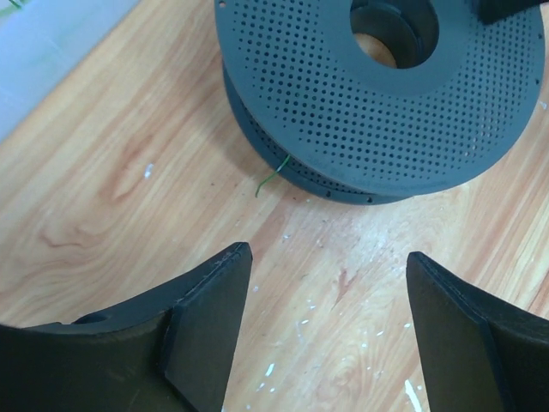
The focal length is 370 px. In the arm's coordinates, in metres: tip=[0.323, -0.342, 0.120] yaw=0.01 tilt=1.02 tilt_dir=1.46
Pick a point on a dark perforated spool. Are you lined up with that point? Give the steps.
Dark perforated spool: pixel (388, 132)
Going straight down, the gripper lands at: (298, 256)
Error right in the picture ≈ 0.039 m
Error up in the picture ≈ 0.068 m
Picture right, in the arm's axes = (cos(yaw), sin(yaw)) = (cos(0.01), sin(0.01)) = (1.000, 0.010)
Picture up, in the arm's axes = (-sin(yaw), cos(yaw)) = (-0.010, 1.000)
Move = error right · picture right + error up · picture up = 0.039 · (1.000, 0.010) + 0.068 · (-0.010, 1.000) = (0.038, 0.068) m
Goal = tip + move = (0.323, -0.342) + (0.038, 0.068) = (0.361, -0.274) m
Length of the move = √(0.038² + 0.068²) = 0.078 m
Lined up (within 0.02 m)? 0.078 ≥ 0.02, so no
